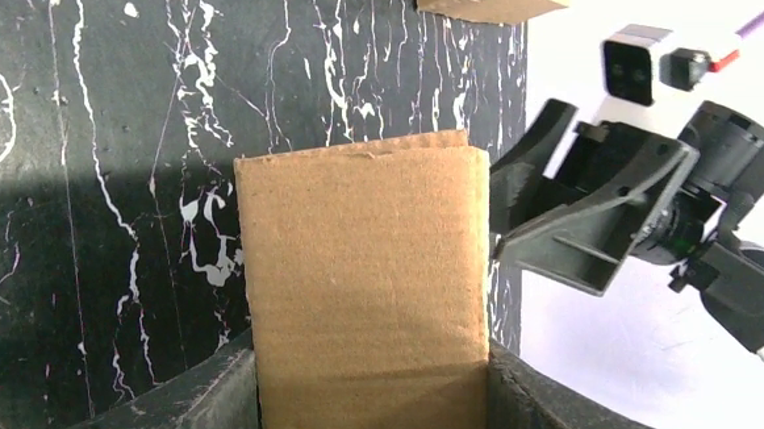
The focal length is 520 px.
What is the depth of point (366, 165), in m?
0.107
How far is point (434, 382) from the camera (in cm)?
11.5
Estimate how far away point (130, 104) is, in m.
0.182
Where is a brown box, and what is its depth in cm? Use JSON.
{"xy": [366, 236], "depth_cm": 10.9}
